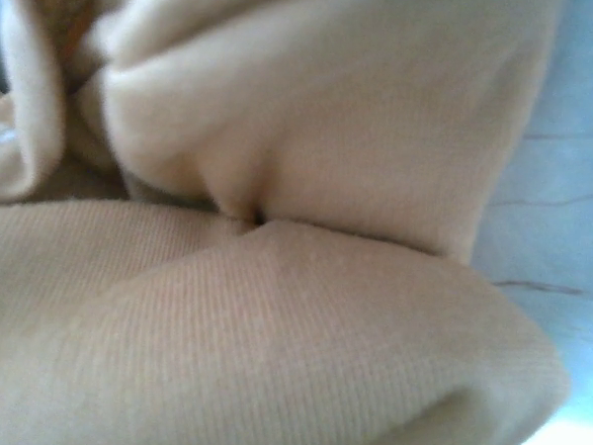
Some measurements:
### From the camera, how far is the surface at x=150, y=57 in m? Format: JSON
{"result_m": 0.051}

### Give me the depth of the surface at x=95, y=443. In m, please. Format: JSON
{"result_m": 0.041}

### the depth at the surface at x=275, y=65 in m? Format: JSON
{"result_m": 0.044}

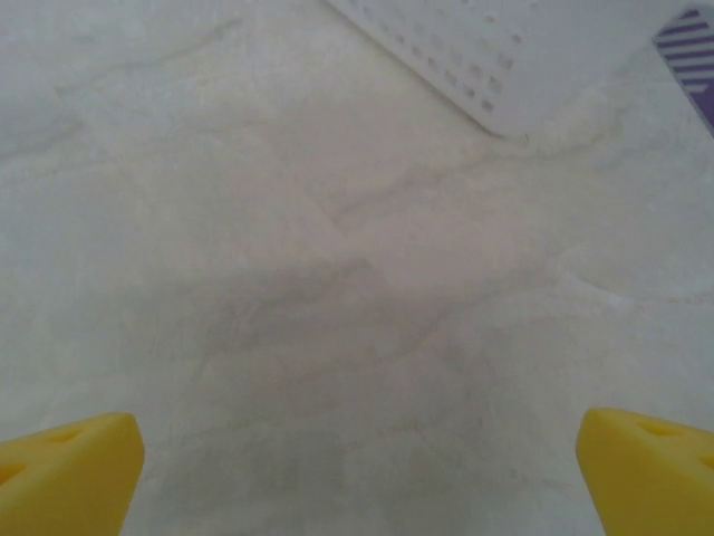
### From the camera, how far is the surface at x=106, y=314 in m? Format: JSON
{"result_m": 0.157}

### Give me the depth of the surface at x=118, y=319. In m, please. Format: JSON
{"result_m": 0.156}

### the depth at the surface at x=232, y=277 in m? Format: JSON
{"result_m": 0.168}

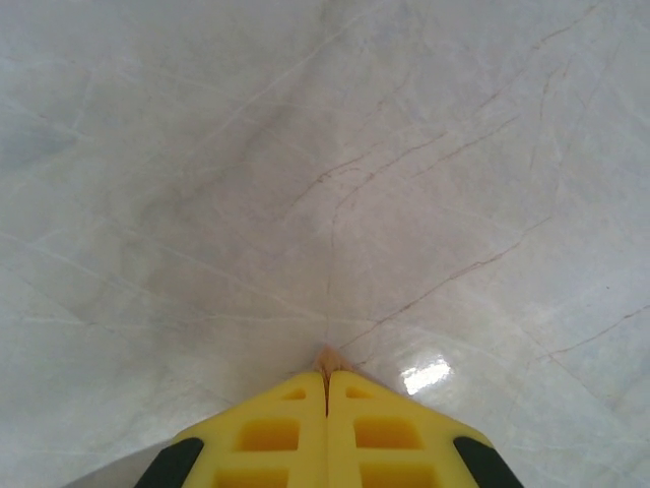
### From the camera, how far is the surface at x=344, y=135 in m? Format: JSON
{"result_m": 0.084}

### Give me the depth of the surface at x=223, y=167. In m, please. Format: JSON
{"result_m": 0.082}

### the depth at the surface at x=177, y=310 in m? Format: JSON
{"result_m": 0.087}

